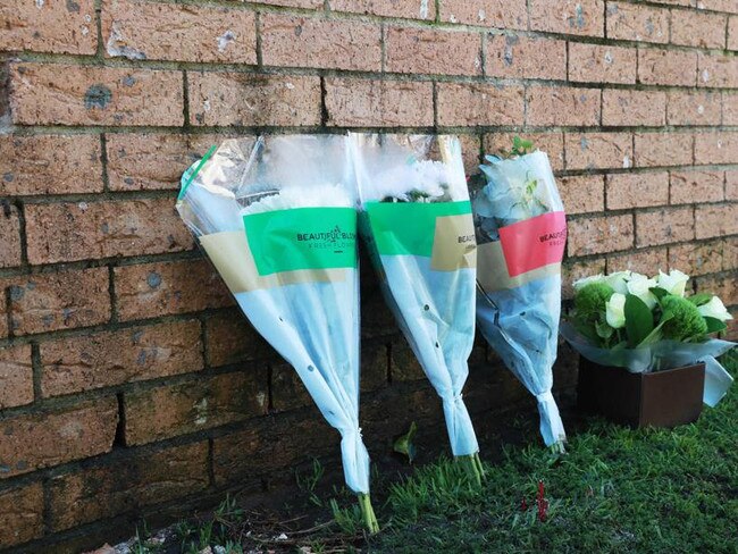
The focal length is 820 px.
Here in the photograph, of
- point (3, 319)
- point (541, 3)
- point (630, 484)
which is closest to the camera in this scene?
point (3, 319)

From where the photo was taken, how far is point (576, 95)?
9.63 ft

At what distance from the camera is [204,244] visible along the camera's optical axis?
1.99 meters

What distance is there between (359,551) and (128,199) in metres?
1.03

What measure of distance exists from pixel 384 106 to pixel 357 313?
69 centimetres

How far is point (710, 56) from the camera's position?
338cm

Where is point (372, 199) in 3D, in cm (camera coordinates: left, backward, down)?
(-1, -216, -20)

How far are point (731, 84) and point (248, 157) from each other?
235cm

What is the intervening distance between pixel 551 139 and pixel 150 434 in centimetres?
167

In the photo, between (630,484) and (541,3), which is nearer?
(630,484)

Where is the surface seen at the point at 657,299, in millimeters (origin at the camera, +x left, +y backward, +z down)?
(-933, -2662, 72)

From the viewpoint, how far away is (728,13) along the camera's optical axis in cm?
343

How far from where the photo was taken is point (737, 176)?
3.59 metres

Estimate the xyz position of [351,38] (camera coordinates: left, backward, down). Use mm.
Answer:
(50, -2359, -684)

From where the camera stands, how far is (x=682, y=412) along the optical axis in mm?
2754

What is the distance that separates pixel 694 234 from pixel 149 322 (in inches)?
92.4

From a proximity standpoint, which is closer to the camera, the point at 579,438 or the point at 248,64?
the point at 248,64

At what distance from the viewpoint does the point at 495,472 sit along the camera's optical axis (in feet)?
7.76

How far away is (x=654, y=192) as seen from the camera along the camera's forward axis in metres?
3.25

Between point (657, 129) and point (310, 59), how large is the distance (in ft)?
5.25

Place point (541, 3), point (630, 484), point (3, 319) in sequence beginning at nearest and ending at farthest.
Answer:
point (3, 319) < point (630, 484) < point (541, 3)

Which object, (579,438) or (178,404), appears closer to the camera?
(178,404)

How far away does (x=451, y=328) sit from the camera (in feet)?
7.42
